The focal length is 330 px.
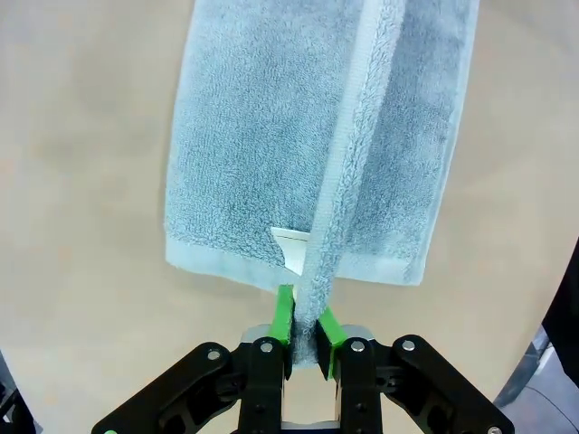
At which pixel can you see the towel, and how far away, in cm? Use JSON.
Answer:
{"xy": [308, 153], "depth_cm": 19.1}

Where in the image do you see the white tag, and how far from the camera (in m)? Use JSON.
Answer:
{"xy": [294, 246], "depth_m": 0.209}

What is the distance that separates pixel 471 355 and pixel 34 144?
401mm

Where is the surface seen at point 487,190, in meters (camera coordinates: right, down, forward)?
(0.131, -0.022, 0.191)

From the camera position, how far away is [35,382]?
29.8 centimetres

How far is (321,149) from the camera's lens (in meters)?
0.19

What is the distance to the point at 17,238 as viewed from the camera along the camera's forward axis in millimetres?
228

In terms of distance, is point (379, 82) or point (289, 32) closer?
point (379, 82)

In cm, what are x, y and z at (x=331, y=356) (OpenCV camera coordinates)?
(1.4, 4.7, 10.9)

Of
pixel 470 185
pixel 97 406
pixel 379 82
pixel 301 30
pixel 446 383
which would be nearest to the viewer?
pixel 446 383

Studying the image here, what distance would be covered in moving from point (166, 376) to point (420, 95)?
0.19 metres

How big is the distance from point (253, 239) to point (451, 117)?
14.7 cm

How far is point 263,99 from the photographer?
18.2cm

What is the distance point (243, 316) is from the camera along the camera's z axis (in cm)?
23.1

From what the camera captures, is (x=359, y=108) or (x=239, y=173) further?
(x=239, y=173)

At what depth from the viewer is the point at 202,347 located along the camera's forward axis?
100mm

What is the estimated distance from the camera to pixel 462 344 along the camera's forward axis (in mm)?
231

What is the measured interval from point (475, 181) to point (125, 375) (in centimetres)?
33.9

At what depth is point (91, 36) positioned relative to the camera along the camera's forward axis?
17.3cm
